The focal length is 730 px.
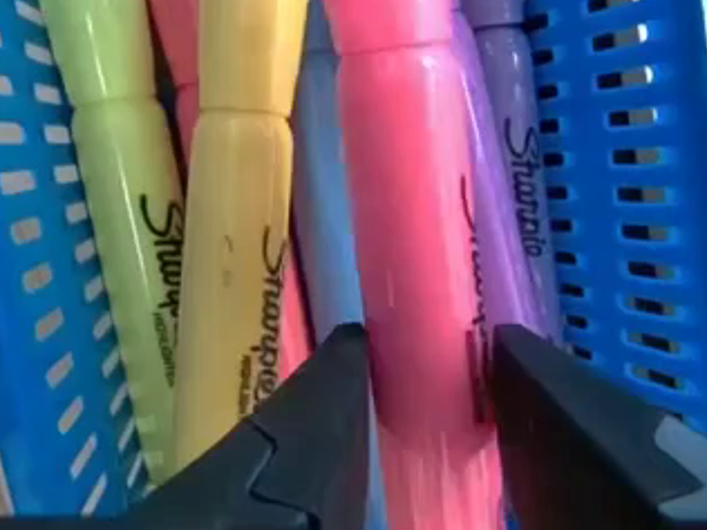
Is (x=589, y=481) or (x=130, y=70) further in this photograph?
(x=130, y=70)

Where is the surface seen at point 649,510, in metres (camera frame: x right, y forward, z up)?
(0.025, 0.061, -0.021)

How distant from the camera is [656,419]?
0.246 ft

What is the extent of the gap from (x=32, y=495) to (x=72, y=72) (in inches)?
2.75

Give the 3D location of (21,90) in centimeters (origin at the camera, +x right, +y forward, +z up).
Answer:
(-5.1, 11.3, 2.7)

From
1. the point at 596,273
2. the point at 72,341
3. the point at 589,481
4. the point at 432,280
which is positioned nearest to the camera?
the point at 589,481

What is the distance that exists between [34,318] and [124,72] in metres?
0.047

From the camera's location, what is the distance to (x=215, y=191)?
4.79 inches

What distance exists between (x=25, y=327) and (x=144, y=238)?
0.032 meters

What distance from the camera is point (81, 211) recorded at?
0.133 m

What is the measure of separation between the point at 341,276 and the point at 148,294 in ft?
0.116

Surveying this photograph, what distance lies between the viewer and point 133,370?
138 millimetres

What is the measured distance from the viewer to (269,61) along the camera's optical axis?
4.77 inches

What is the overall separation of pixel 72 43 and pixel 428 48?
0.212 ft

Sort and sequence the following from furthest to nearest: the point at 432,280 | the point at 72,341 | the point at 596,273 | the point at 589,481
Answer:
the point at 596,273 → the point at 72,341 → the point at 432,280 → the point at 589,481

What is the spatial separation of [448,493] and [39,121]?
3.38 inches

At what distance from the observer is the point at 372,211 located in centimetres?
10.2

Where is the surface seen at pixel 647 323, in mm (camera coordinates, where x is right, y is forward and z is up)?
(57, 140, -11)

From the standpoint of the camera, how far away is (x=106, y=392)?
13.1 centimetres

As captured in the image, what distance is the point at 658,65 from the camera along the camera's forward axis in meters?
0.122

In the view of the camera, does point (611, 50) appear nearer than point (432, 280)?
No

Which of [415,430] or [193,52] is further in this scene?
[193,52]

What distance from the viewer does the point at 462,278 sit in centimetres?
10.1
